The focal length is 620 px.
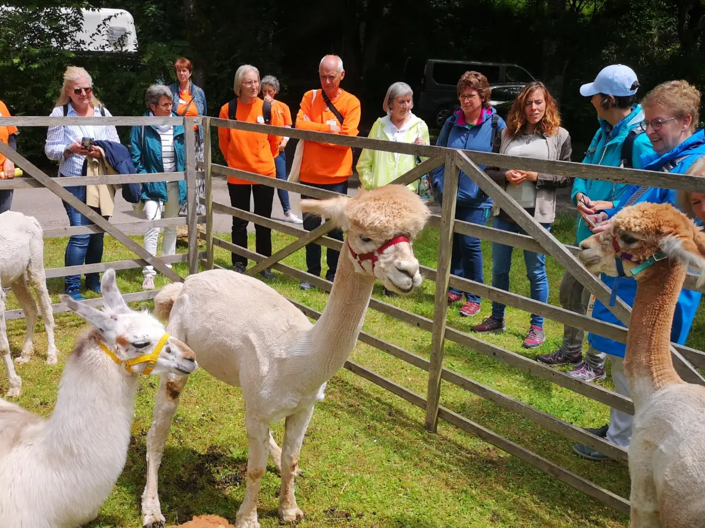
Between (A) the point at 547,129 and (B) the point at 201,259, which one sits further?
(B) the point at 201,259

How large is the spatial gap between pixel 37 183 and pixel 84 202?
0.87m

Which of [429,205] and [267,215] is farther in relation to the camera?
[429,205]

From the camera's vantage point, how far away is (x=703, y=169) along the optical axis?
2.96 m

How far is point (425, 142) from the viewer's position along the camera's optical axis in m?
6.46

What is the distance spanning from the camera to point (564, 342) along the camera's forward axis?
218 inches

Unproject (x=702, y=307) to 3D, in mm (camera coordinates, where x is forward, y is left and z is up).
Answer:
(7058, -3842, -481)

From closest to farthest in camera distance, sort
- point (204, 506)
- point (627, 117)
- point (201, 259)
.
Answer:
point (204, 506)
point (627, 117)
point (201, 259)

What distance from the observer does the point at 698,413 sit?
2335 mm

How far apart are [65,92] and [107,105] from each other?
9.49 metres

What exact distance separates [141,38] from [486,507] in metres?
15.2

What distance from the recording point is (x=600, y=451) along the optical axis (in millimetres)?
3482

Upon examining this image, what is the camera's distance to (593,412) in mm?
4689

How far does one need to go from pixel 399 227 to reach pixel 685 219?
1.16 metres

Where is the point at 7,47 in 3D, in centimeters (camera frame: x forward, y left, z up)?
(1353, 767, 482)

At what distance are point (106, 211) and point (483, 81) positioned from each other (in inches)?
155

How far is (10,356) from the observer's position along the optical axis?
4.79 metres

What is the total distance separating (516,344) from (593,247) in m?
3.17

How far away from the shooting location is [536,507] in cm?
357

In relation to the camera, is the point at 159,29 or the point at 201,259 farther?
the point at 159,29

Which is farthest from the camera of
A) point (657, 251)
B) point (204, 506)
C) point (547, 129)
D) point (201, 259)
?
point (201, 259)

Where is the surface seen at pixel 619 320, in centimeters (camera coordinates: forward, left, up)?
(354, -148, -32)

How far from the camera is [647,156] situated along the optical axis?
416 centimetres
